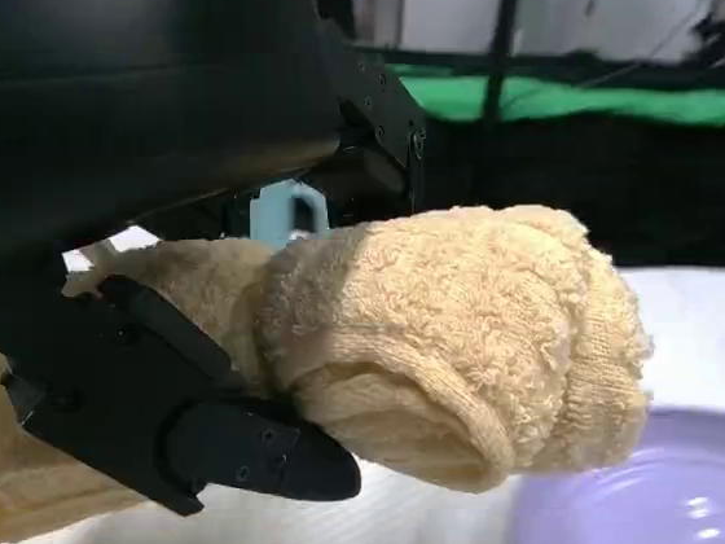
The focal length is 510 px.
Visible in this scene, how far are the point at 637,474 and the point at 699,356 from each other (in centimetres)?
14.7

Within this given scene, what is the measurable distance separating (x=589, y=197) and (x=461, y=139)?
18.2 cm

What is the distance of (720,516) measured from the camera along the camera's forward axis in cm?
21.2

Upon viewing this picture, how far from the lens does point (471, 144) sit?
68.7 centimetres

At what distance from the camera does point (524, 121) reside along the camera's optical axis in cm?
66.4

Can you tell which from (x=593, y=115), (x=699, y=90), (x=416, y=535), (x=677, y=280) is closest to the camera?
(x=416, y=535)

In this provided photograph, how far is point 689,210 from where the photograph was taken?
2.123ft

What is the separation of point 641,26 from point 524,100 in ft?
2.306

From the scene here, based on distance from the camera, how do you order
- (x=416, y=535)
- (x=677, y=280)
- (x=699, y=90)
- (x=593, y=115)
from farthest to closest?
(x=699, y=90) → (x=593, y=115) → (x=677, y=280) → (x=416, y=535)

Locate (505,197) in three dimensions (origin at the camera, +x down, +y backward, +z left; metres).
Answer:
(-0.100, -0.690, -0.191)

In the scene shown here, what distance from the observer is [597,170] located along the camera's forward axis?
25.72 inches

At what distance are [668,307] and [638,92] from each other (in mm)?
517

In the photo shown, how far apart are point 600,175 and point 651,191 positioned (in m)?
0.066

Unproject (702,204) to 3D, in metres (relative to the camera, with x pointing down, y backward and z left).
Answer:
(-0.085, -0.643, -0.424)

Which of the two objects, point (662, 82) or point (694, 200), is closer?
point (694, 200)

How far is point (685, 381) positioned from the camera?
0.308 metres

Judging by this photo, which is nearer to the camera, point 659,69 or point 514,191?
point 514,191

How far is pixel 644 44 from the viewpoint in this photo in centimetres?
118.2

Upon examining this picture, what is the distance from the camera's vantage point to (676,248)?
2.175 ft

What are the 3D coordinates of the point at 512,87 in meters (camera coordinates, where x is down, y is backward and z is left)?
(-0.271, -0.754, -0.218)

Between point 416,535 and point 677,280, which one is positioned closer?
point 416,535

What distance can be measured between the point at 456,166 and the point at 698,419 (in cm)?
51.7

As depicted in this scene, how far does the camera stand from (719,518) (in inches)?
8.31
